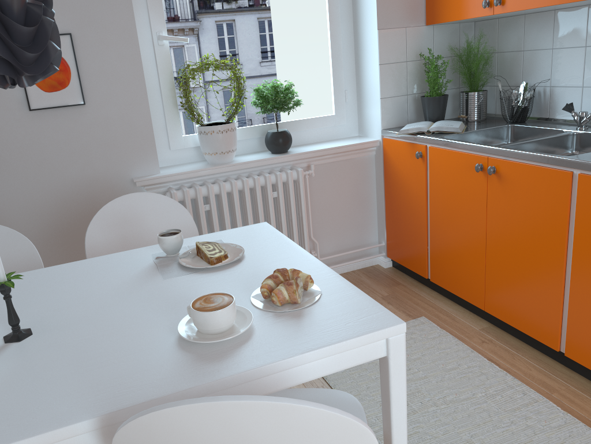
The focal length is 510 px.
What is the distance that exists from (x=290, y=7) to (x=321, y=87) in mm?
477

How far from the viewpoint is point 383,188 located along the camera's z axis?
3.09 meters

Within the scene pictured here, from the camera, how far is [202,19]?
8.90 feet

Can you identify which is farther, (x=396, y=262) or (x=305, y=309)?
(x=396, y=262)

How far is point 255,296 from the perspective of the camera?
1.21 metres

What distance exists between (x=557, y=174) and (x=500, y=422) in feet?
3.04

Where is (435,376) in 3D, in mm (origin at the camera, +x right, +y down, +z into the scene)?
(640, 657, 2106)

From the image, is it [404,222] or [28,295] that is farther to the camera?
[404,222]

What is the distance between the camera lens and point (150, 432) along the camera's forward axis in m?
0.75

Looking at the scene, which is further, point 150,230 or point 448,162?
point 448,162

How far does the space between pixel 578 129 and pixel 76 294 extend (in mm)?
2278

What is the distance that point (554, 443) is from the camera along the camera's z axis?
1699 mm

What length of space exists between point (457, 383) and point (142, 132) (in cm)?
185

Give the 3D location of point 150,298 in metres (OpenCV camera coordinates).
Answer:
(-0.32, 0.20, 1.27)

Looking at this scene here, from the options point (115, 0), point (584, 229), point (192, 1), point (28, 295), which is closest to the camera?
point (28, 295)

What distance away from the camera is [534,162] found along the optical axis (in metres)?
2.02

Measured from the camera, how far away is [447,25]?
2.98m

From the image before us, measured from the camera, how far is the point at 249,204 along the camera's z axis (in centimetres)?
273

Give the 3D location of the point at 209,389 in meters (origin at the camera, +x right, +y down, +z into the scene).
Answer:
(-0.13, 0.31, 0.91)

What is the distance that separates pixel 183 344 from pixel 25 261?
1050 mm

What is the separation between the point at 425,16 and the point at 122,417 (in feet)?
9.04

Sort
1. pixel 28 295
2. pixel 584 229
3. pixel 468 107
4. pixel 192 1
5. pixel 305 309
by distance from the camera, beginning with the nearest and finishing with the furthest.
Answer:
1. pixel 305 309
2. pixel 28 295
3. pixel 584 229
4. pixel 192 1
5. pixel 468 107

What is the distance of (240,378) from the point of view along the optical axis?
0.93 meters
